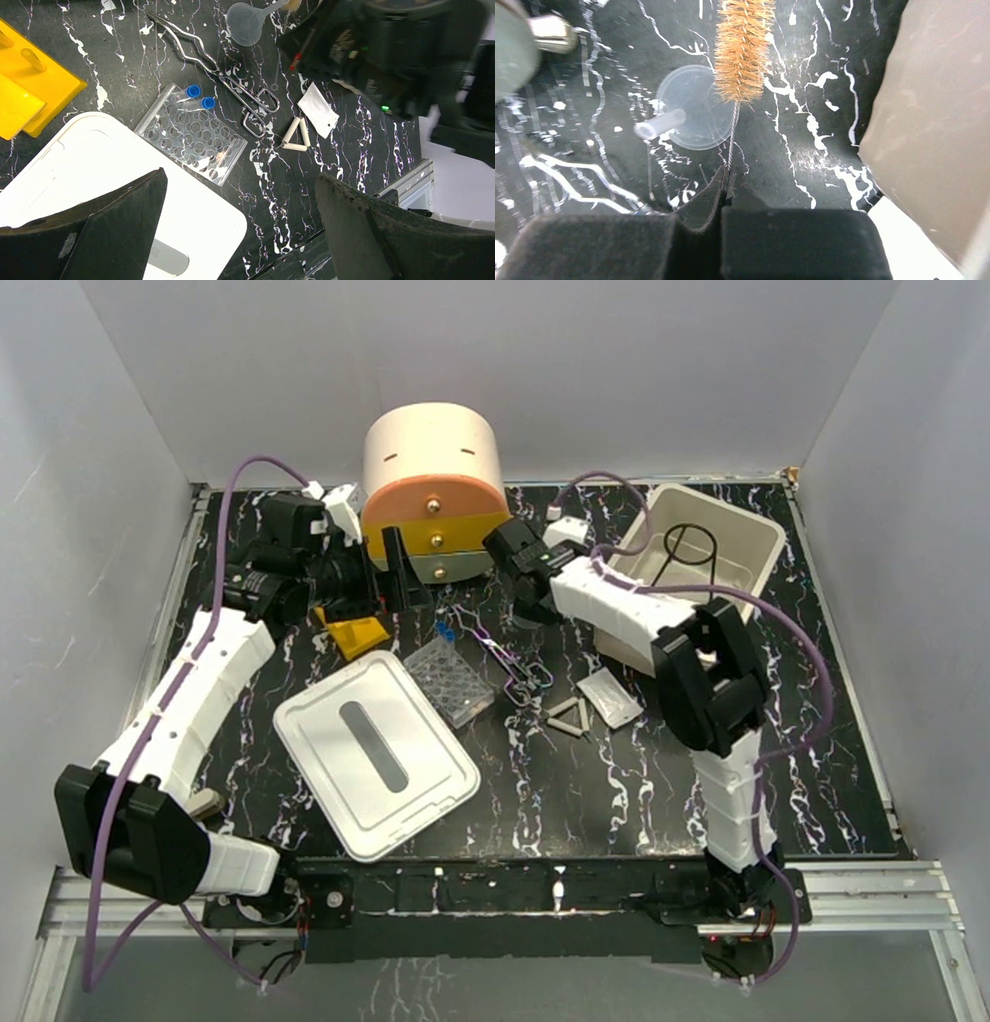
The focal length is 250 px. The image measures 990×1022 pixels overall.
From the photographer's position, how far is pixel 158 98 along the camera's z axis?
1.071ft

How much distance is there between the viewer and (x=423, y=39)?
0.513 feet

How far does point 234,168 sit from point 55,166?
22.8cm

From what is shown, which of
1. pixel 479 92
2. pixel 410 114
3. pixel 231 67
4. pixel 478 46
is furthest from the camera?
pixel 231 67

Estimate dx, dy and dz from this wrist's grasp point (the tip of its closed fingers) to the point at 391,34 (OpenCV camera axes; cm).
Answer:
(9.9, -8.8, 1.3)

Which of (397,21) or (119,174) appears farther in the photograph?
(119,174)

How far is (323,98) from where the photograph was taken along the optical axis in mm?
478

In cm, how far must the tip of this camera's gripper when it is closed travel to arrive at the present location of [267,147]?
28.1

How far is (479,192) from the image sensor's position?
2.142ft

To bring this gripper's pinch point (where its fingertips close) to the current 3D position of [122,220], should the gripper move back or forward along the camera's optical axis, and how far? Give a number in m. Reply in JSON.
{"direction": "back", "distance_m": 0.054}

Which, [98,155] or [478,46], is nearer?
[478,46]

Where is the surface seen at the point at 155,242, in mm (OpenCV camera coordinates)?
(-115, 131, 328)

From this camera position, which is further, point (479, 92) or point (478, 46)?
point (479, 92)

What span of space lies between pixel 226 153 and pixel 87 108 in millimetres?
181

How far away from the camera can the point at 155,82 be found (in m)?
0.33

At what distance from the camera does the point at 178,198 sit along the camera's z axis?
0.34 m

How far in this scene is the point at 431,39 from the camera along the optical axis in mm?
155

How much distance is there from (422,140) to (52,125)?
83.0 cm

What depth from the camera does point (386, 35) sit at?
164mm

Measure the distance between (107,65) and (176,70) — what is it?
83mm

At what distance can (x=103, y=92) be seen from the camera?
0.30 m

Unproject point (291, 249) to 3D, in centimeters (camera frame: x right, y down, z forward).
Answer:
(9.2, 20.3, 47.6)

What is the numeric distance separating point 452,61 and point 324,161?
1.165 ft

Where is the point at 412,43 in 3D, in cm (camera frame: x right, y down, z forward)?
(10.9, -6.3, 16.0)

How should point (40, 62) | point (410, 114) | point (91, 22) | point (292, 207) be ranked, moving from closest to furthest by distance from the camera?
point (410, 114) < point (40, 62) < point (91, 22) < point (292, 207)

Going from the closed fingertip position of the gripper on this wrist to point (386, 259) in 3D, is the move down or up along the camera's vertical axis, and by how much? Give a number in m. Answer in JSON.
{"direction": "down", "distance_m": 0.017}

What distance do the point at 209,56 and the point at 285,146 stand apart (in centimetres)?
19.4
